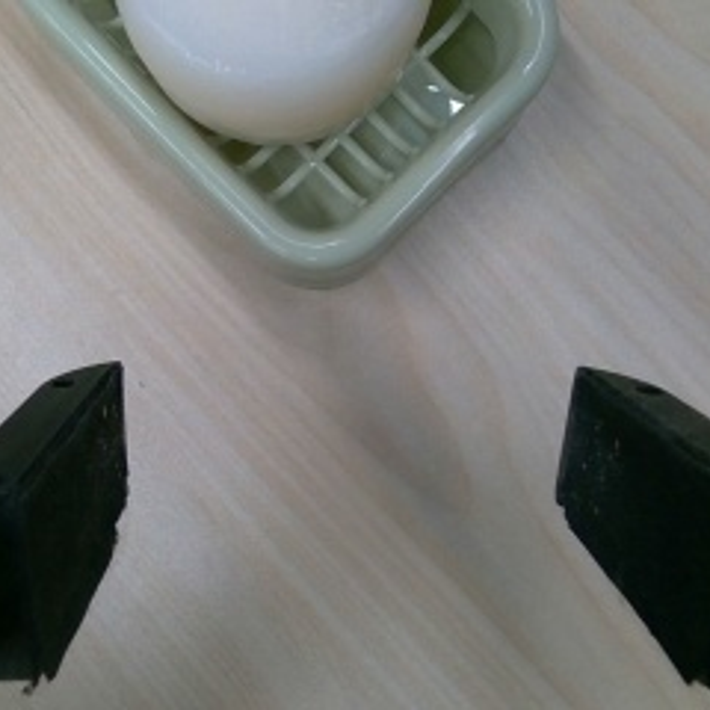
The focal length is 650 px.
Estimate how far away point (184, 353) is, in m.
0.18
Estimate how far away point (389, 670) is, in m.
0.18
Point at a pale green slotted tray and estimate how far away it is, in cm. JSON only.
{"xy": [320, 199], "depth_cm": 16.3}
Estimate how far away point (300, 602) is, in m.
0.18
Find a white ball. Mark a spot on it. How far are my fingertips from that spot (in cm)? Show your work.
Where the fingertips would meet: pixel (330, 392), depth ≈ 11.2 cm
White ball: pixel (273, 66), depth ≈ 12.3 cm
Ahead = object depth − fingertip depth = 12.3 − 11.2 = 1.1 cm
Right of the fingertips ≈ -1.0 cm
Down from the fingertips ≈ -6.2 cm
Straight-line distance = √(ahead² + right² + down²) = √(1.1² + (-1.0)² + (-6.2)²) = 6.4 cm
